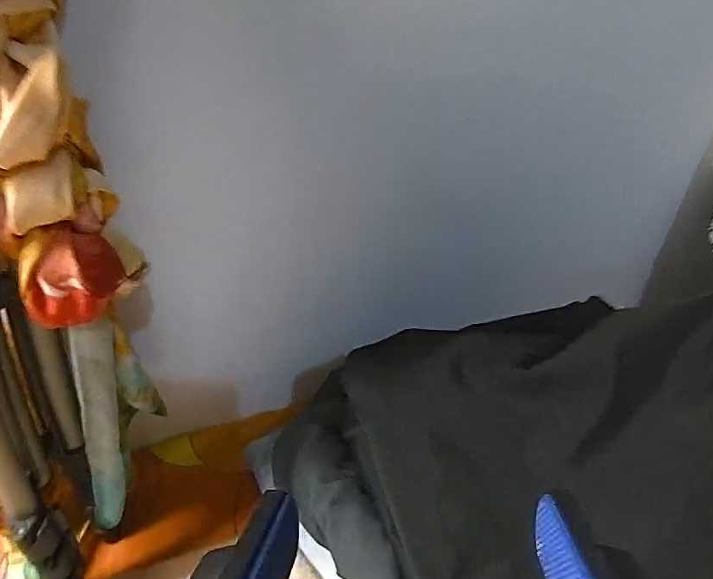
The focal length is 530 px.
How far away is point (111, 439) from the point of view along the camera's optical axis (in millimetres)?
201

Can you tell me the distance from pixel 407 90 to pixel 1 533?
0.320 meters

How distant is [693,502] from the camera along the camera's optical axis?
174 mm

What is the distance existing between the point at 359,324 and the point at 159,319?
0.125 meters

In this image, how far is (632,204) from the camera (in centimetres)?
40.3

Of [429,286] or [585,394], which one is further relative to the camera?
[429,286]

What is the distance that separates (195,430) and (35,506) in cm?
13.8

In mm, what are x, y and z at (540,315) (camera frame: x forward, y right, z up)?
(304, 110, -14)

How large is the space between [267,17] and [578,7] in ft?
0.614

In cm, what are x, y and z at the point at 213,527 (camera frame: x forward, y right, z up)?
(25.6, -8.0, -12.4)

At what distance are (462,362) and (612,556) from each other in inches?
6.03

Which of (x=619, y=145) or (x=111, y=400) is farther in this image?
(x=619, y=145)

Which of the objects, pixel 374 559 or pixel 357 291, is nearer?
pixel 374 559

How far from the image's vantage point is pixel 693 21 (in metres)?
0.313

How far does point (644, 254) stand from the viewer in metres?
0.460

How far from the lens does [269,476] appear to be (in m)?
0.269

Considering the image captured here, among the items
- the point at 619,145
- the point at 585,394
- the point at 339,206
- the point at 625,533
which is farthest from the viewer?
the point at 619,145

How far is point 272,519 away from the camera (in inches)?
4.08

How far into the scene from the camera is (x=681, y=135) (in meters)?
0.385

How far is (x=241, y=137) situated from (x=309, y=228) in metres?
0.065

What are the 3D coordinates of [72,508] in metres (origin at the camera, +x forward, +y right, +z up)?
(0.220, -0.145, -0.102)

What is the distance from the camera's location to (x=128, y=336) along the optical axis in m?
0.254

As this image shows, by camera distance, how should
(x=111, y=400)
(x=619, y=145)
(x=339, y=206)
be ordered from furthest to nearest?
(x=619, y=145) > (x=339, y=206) > (x=111, y=400)
